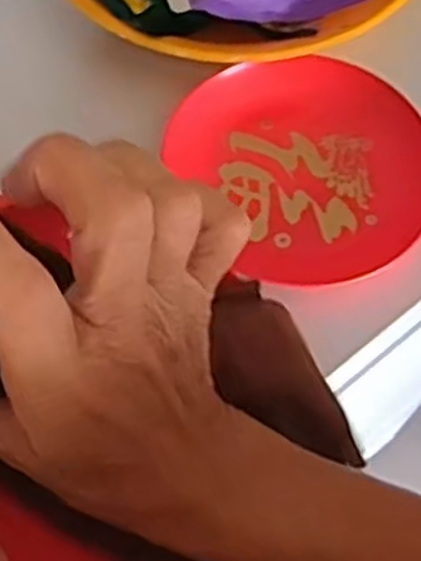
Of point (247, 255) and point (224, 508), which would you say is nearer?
point (224, 508)

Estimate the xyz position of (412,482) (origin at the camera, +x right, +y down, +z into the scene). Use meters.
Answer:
(0.367, 0.369, 1.607)

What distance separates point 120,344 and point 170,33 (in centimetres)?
30.5

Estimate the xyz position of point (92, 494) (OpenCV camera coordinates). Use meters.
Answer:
(-0.036, 0.065, 0.258)

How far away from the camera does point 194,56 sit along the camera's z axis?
1.571ft

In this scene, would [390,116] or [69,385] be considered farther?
[390,116]

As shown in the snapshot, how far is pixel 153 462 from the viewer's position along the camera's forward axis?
0.849 feet

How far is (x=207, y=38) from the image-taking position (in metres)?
0.494

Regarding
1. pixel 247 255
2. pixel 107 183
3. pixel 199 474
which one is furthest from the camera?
pixel 247 255

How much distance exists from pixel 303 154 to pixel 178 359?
26.1 cm

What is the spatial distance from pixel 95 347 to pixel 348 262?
0.252 meters

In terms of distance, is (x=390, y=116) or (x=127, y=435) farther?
(x=390, y=116)

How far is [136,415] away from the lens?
0.250 m

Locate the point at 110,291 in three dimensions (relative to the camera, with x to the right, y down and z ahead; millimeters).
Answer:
(-27, 3, 228)

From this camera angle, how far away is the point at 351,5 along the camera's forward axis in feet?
1.645

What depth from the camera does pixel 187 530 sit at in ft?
0.900

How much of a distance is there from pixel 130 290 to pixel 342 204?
265mm

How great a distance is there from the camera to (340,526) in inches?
11.59

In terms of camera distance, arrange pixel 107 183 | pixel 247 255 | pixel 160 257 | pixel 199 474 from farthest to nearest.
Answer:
pixel 247 255 > pixel 199 474 > pixel 160 257 > pixel 107 183

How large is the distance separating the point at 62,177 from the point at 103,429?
74 mm

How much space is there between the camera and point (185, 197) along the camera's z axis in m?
0.232

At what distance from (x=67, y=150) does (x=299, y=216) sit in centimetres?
26.8

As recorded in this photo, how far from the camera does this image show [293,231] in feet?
1.543
